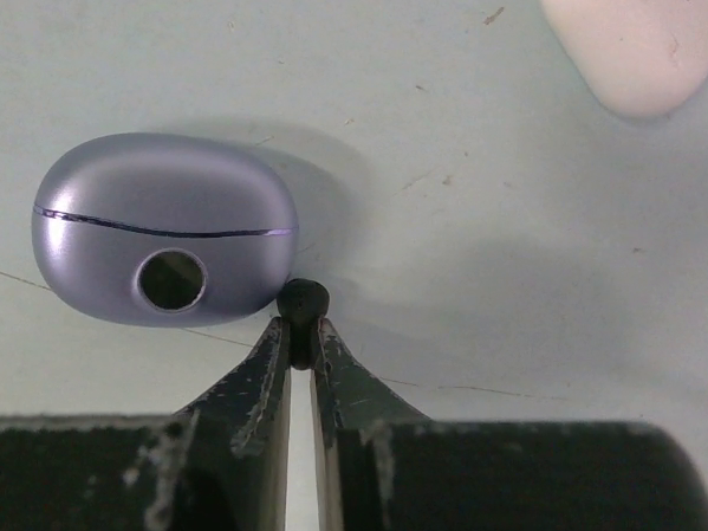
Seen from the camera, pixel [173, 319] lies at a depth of 12.0 cm.
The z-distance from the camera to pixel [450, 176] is 16.5 cm.
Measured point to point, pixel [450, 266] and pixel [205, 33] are 10.4 cm apart.
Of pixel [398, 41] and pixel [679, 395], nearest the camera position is pixel [398, 41].
